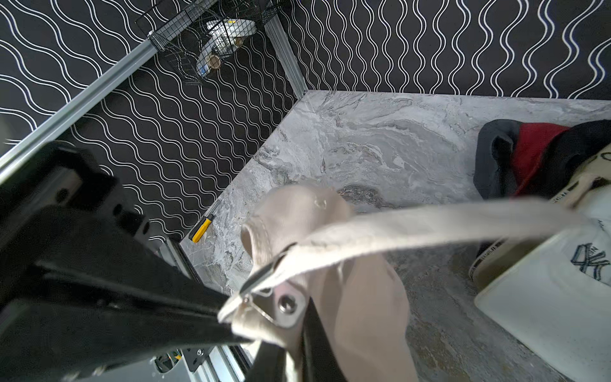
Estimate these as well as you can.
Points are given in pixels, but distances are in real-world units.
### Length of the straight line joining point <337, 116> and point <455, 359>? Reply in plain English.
Point <455, 359> lies at a distance from point <337, 116> of about 60.8 centimetres.

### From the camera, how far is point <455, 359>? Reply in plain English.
Looking through the camera, point <455, 359> is about 28.6 centimetres away.

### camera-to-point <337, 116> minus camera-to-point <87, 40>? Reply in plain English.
Point <337, 116> is more remote from the camera than point <87, 40> by 23.0 centimetres.

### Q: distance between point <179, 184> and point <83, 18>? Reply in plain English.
Measured point to point, point <179, 184> and point <83, 18> are 42.1 centimetres apart.

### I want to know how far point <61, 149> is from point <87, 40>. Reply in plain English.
Between point <61, 149> and point <87, 40>, the distance is 60.6 centimetres.

